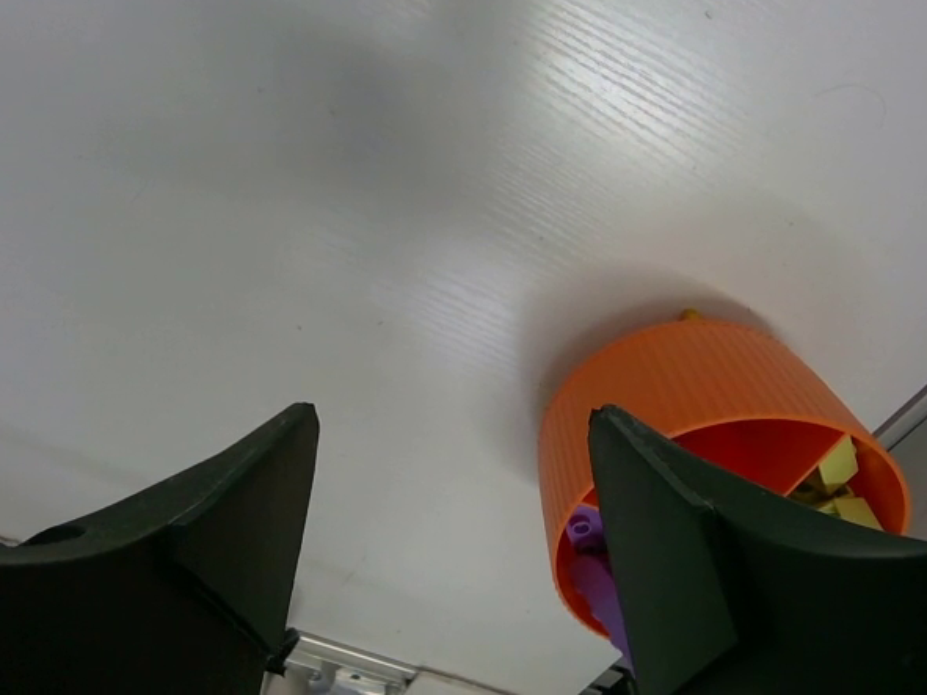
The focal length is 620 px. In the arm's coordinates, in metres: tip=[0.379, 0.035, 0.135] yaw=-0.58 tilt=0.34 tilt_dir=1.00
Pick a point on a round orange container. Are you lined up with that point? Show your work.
Round orange container: pixel (687, 413)
Going straight down, the gripper lands at: (455, 210)
Error right in the picture ≈ 0.087 m
Error up in the picture ≈ -0.051 m
Picture right, in the arm's axes = (cos(yaw), sin(yaw)) = (cos(-0.58), sin(-0.58)) = (0.836, -0.548)
Picture up, in the arm's axes = (-sin(yaw), cos(yaw)) = (0.548, 0.836)
Move = error right * picture right + error up * picture up = 0.087 * (0.836, -0.548) + (-0.051) * (0.548, 0.836) = (0.045, -0.090) m
New position = tip + move = (0.379, 0.035) + (0.045, -0.090) = (0.424, -0.055) m
Length of the move = sqrt(0.045^2 + (-0.090)^2) = 0.101 m
Lined up (within 0.02 m)? 0.101 >= 0.02, so no
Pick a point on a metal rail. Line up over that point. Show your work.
Metal rail: pixel (342, 667)
Going straight down, the gripper lands at: (455, 210)
Error right in the picture ≈ -0.087 m
Error up in the picture ≈ -0.342 m
Picture right, in the arm's axes = (cos(yaw), sin(yaw)) = (cos(-0.58), sin(-0.58)) = (0.836, -0.548)
Picture up, in the arm's axes = (-sin(yaw), cos(yaw)) = (0.548, 0.836)
Move = error right * picture right + error up * picture up = -0.087 * (0.836, -0.548) + (-0.342) * (0.548, 0.836) = (-0.260, -0.238) m
New position = tip + move = (0.379, 0.035) + (-0.260, -0.238) = (0.119, -0.203) m
Length of the move = sqrt((-0.260)^2 + (-0.238)^2) = 0.352 m
Lined up to begin with (within 0.02 m)? 0.352 >= 0.02, so no
